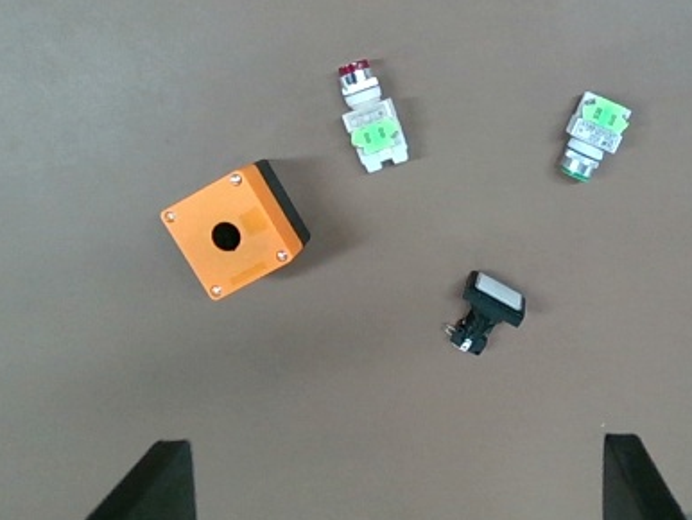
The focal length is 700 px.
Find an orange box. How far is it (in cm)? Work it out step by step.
Location: (239, 228)
Edge pixels: (187, 258), (289, 201)
Apparent size = √((289 - 187)² + (258 - 201)²) = 117 px
Real size ≈ 8.6 cm
Depth = focal length × real size / apparent size = 700 × 8.6 / 117 = 51.5 cm
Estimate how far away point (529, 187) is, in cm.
55.4
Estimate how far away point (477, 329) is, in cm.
55.9
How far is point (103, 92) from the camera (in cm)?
55.1
